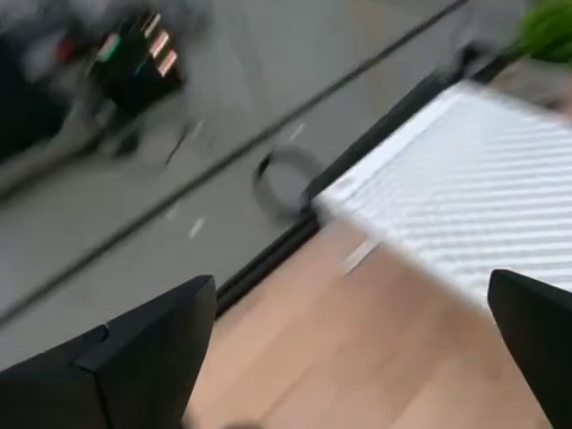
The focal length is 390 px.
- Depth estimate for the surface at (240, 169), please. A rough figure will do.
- The surface at (240, 169) sits about 184 cm away.
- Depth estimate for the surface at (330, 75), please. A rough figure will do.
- The surface at (330, 75) sits about 221 cm away.
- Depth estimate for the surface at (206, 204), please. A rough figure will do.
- The surface at (206, 204) sits about 175 cm away.
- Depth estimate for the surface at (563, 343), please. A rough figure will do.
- The surface at (563, 343) sits about 7 cm away.
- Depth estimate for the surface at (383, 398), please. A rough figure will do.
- The surface at (383, 398) sits about 35 cm away.
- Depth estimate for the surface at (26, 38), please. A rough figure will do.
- The surface at (26, 38) sits about 193 cm away.
